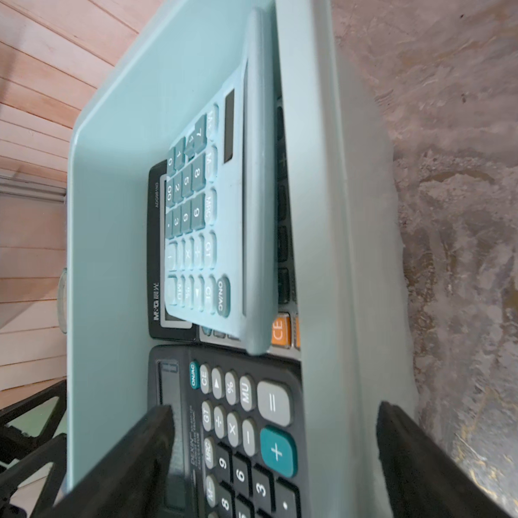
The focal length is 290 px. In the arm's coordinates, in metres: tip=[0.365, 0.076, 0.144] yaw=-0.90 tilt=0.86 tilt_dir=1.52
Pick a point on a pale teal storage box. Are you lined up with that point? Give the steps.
Pale teal storage box: at (171, 71)
Where the gripper would land if it went straight down: (407, 348)
Error right in the image ≈ -0.078 m
Error up in the image ≈ 0.146 m
Image right, in the arm's axes = (cos(yaw), sin(yaw)) = (cos(-0.90), sin(-0.90)) = (0.622, -0.783)
Image up, in the arm's axes = (-sin(yaw), cos(yaw)) = (0.783, 0.622)
Move = error right × image right + error up × image up = -0.078 × (0.622, -0.783) + 0.146 × (0.783, 0.622) = (0.066, 0.152) m
New position = tip + move = (0.365, 0.076) + (0.066, 0.152) = (0.431, 0.228) m
Length of the move = √(0.066² + 0.152²) = 0.166 m
Lined up (within 0.02 m)? 0.166 ≥ 0.02, so no
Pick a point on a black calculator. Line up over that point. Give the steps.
Black calculator: at (238, 472)
Where the gripper would land if it went straight down: (407, 348)
Error right in the image ≈ -0.060 m
Error up in the image ≈ -0.056 m
Image right, in the arm's axes = (cos(yaw), sin(yaw)) = (cos(-0.90), sin(-0.90)) = (0.622, -0.783)
Image up, in the arm's axes = (-sin(yaw), cos(yaw)) = (0.783, 0.622)
Move = error right × image right + error up × image up = -0.060 × (0.622, -0.783) + (-0.056) × (0.783, 0.622) = (-0.081, 0.012) m
New position = tip + move = (0.365, 0.076) + (-0.081, 0.012) = (0.284, 0.088) m
Length of the move = √((-0.081)² + 0.012²) = 0.082 m
Lined up already (within 0.02 m)? 0.082 ≥ 0.02, so no
